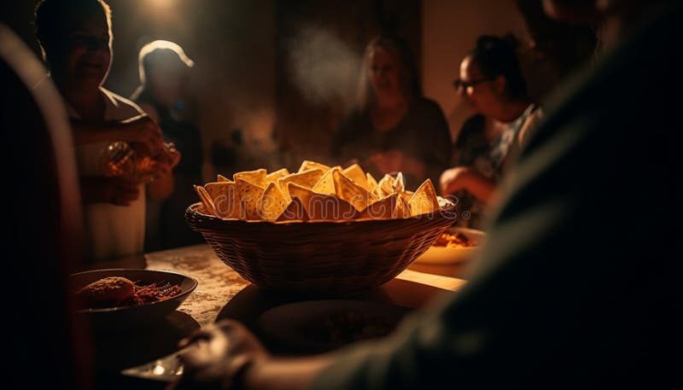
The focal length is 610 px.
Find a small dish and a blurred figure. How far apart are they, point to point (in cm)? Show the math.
Small dish: pixel (328, 323), depth ~ 77.2 cm
Blurred figure: pixel (177, 132), depth ~ 240.5 cm
Difference in the image plane ~ 75.1 cm
Depth difference = 240.5 - 77.2 = 163.3 cm
Total distance = sqrt(difference in the image plane**2 + depth difference**2) = sqrt(75.1**2 + 163.3**2) = 179.7 cm
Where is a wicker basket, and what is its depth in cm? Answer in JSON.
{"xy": [321, 250], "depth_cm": 84.4}
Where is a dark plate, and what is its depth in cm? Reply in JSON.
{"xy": [137, 311], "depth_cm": 78.6}
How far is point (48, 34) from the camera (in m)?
1.34
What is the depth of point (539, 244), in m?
0.46
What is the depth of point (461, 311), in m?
0.48
